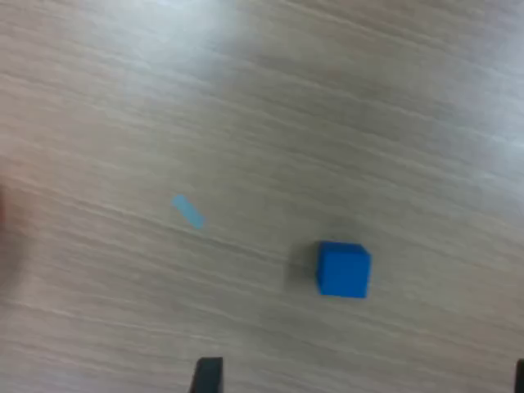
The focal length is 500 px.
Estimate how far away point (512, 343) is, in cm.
31.2
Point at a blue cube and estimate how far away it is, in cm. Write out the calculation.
Location: (345, 262)
Opposite edges: (318, 267), (370, 272)
Size in the image = √((370 − 318)² + (272 − 267)²) = 52 px
Physical size ≈ 2.9 cm
Depth = focal length × physical size / size in the image = 500 × 2.9 / 52 = 27.9 cm
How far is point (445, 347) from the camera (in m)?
0.312
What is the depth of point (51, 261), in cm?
30.3
